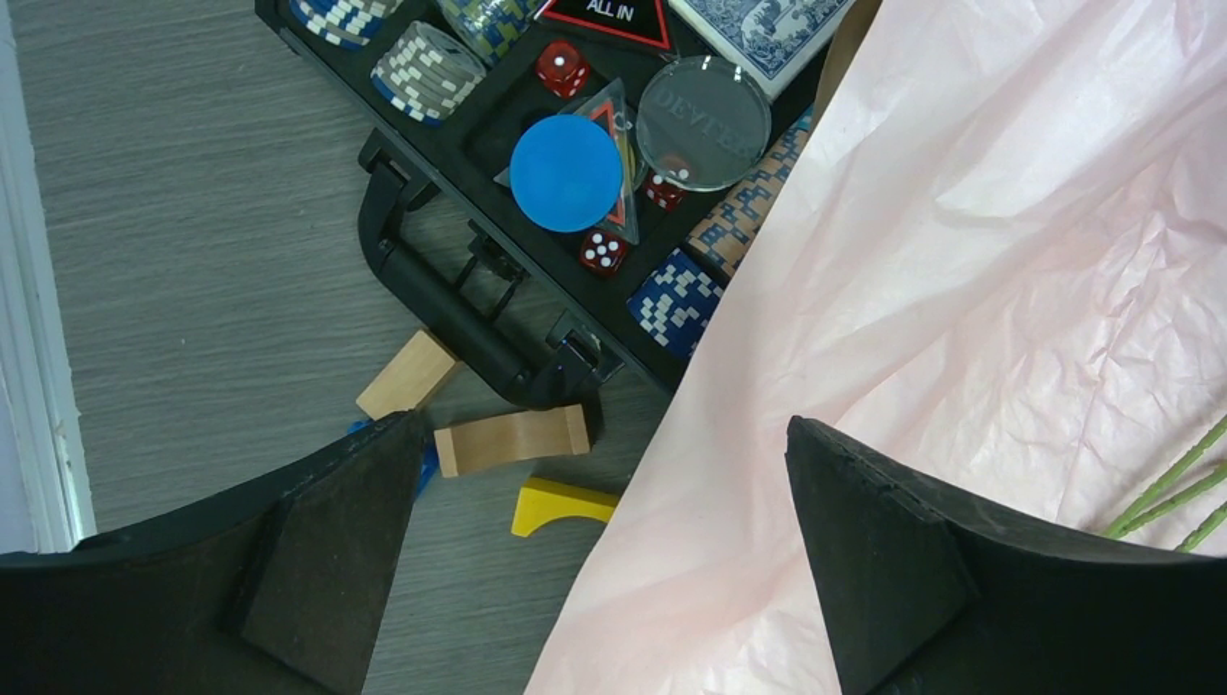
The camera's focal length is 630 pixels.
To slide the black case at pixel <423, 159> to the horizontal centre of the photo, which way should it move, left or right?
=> right
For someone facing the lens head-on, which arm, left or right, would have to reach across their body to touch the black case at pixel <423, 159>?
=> left
